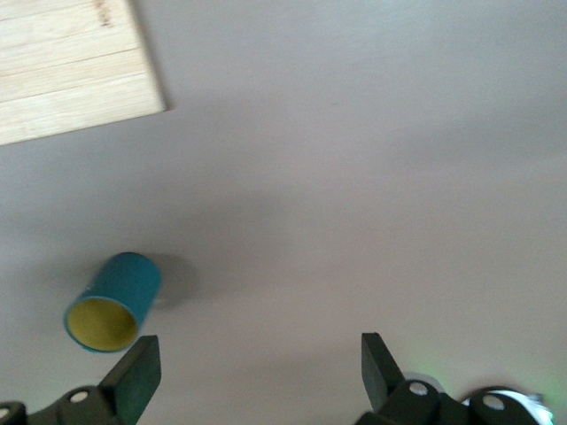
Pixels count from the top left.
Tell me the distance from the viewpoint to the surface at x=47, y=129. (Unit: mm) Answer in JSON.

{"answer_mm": 364}

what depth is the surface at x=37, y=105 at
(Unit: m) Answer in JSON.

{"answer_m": 0.351}

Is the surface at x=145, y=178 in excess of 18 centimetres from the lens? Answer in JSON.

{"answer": true}

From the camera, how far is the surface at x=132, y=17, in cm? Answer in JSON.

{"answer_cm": 32.3}

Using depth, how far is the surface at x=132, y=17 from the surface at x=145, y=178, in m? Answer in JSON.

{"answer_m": 0.166}

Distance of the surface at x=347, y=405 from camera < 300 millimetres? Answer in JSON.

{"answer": false}

